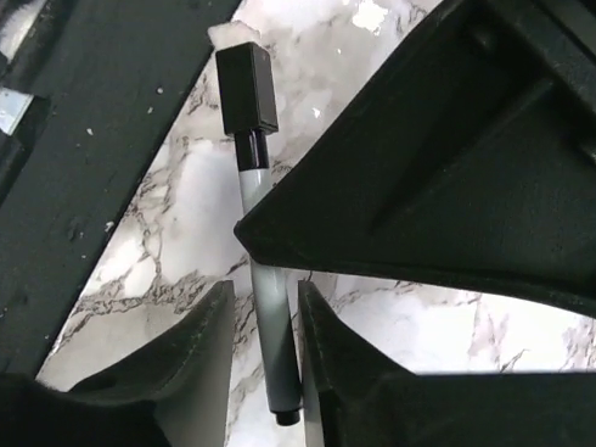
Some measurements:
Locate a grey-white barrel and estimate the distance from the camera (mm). (274,324), 130 mm
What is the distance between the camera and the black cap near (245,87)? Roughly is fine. Around 125 mm.
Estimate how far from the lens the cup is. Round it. I can't tell, because I don't see any cup.
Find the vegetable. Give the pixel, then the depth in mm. I'd need a view that shows the vegetable, and this one doesn't.
